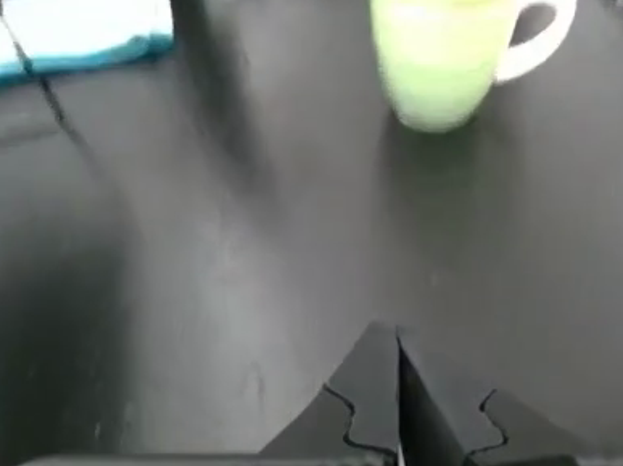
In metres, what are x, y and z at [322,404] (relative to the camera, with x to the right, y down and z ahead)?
(0.002, 0.023, 0.069)

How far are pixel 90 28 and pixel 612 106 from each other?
405mm

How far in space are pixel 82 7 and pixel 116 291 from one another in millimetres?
283

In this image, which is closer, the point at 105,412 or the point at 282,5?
the point at 105,412

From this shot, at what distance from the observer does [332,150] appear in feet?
1.162

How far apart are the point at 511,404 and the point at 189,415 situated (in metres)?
0.221

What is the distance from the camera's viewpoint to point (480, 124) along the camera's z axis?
354 millimetres

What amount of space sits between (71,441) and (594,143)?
35.3cm

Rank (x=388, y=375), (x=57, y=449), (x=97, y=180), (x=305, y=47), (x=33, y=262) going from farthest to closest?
(x=305, y=47), (x=97, y=180), (x=33, y=262), (x=57, y=449), (x=388, y=375)

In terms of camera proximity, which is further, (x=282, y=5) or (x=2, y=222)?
(x=282, y=5)

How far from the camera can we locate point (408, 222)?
31.3 centimetres

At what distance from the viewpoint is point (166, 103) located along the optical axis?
399 mm

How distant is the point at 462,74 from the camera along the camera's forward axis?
0.309 meters

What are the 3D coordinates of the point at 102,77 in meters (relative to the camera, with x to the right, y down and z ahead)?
(-0.162, -0.121, 0.424)

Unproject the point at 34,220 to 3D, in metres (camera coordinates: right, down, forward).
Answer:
(-0.176, -0.007, 0.344)

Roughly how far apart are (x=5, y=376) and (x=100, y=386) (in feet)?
0.177

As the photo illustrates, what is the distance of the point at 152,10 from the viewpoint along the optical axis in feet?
1.467

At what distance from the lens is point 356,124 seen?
366 millimetres

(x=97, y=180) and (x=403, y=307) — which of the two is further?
(x=97, y=180)

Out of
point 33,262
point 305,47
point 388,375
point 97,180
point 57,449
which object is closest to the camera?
point 388,375

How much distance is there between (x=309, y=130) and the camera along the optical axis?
367 millimetres

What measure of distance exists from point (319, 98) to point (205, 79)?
9.2cm

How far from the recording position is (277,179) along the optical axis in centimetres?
34.4
